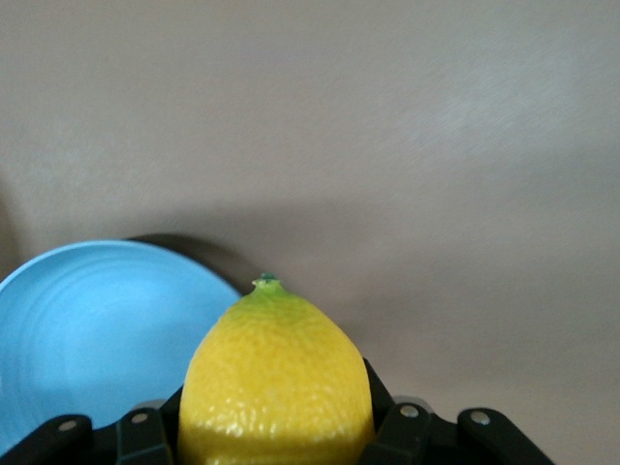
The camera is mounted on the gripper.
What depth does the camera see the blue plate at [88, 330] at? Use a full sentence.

The blue plate at [88, 330] sits 0.243 metres from the camera.

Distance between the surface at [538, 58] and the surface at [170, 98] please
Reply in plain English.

Straight-line distance, the surface at [538, 58] to the surface at [170, 98]: 0.205 metres.

